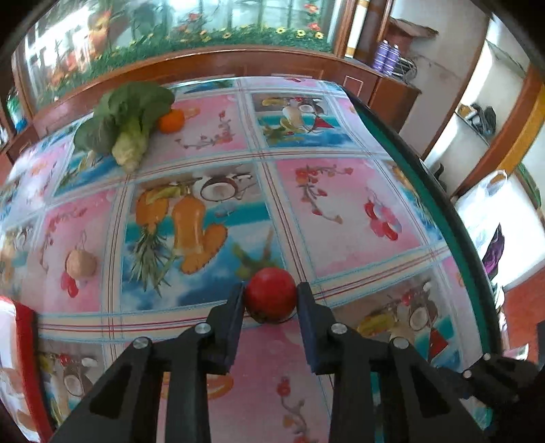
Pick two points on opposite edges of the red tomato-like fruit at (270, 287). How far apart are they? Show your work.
True size ~ 3.1 cm
Edges: (270, 267), (270, 322)
Size in the image = 322 - 267 = 55 px
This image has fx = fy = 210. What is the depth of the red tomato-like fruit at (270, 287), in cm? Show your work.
Depth = focal length * true size / size in the image = 210 * 3.1 / 55 = 11.8 cm
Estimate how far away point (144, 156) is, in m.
0.192
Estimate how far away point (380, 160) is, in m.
0.230
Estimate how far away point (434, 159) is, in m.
0.835
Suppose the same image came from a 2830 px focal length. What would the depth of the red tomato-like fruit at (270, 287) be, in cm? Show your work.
Depth = focal length * true size / size in the image = 2830 * 3.1 / 55 = 159.5 cm
